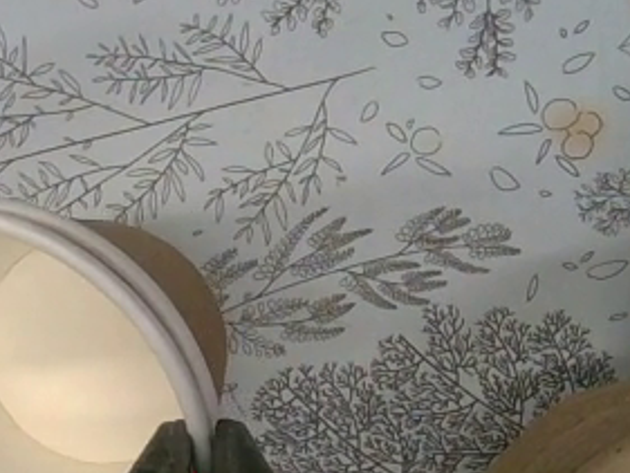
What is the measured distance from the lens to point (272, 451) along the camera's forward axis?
0.854 feet

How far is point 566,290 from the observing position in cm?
25.9

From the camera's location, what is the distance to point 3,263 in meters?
0.21

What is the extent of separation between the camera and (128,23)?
0.25 metres

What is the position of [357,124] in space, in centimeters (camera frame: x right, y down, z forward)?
(1.1, -3.1, 25.4)

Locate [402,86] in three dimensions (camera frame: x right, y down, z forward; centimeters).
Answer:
(2.3, -4.1, 25.4)

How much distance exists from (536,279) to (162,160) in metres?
0.11

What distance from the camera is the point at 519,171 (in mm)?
256

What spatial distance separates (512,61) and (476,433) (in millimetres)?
106

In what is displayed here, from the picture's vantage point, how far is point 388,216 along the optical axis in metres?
0.26

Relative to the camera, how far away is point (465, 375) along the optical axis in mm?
260

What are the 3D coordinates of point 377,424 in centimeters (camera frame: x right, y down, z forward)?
(1.8, 5.6, 26.0)

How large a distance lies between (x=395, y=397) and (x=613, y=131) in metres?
0.10

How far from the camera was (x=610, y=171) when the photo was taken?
257 millimetres

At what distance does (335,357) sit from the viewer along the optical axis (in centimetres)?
25.9

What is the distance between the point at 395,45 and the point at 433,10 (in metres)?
0.01

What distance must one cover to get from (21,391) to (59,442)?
17mm

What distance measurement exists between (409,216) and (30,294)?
10.7 centimetres
